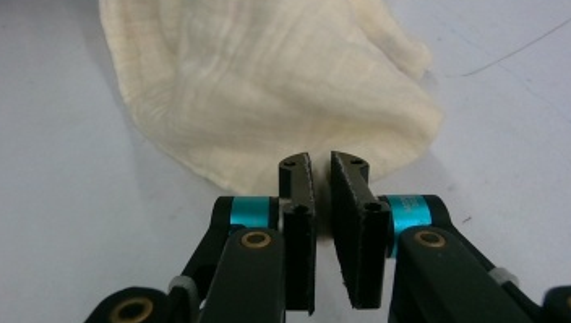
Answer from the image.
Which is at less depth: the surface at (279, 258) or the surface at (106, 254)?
the surface at (279, 258)
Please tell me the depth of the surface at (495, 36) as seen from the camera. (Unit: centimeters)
19.7 cm
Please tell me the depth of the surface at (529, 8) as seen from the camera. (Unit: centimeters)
20.7 cm
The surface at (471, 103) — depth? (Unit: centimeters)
17.4 cm
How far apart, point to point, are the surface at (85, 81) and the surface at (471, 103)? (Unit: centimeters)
20.3 cm
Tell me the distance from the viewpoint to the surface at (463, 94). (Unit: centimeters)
17.7 cm
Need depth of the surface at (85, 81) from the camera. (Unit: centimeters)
19.4 cm
